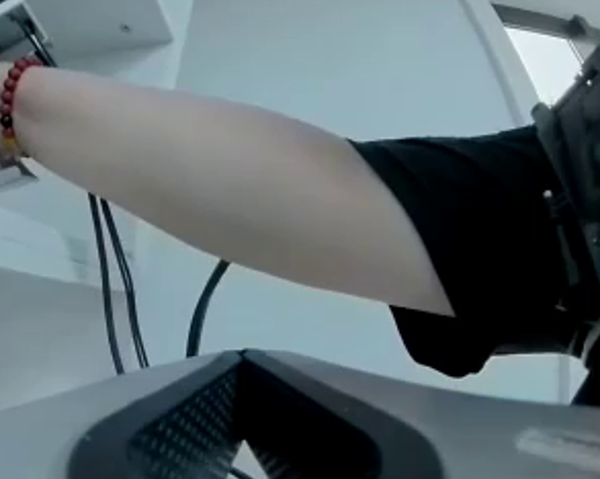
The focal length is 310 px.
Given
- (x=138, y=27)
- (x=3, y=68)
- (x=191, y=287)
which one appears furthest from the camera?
(x=191, y=287)

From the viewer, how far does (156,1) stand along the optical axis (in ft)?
0.881

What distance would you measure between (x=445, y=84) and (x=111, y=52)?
78.7 cm

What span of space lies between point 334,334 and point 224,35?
0.843m

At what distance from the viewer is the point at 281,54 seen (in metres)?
0.759

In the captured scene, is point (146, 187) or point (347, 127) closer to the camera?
point (146, 187)

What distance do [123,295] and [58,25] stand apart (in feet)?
1.172

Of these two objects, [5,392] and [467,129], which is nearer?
[5,392]

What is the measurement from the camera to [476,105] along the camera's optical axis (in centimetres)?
73.9

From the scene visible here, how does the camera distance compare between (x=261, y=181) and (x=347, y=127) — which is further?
(x=347, y=127)

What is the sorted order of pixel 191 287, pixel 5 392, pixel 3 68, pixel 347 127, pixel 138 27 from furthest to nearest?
pixel 347 127 > pixel 191 287 > pixel 138 27 > pixel 5 392 > pixel 3 68

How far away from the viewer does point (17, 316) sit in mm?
261

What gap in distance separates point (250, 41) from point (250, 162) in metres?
0.809

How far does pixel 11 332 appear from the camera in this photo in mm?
256

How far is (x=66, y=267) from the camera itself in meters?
0.169

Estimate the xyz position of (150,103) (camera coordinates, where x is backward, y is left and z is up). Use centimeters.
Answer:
(-14.9, 8.2, 7.6)

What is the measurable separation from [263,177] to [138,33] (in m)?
0.330

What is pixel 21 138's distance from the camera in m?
0.139

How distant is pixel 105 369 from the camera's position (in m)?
0.260

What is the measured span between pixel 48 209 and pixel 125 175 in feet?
0.708

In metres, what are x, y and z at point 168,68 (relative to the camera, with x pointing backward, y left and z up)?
(-0.327, 0.157, 0.214)

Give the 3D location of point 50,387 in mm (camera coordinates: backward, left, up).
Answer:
(-248, 252, -167)

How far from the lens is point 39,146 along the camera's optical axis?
14.3 centimetres
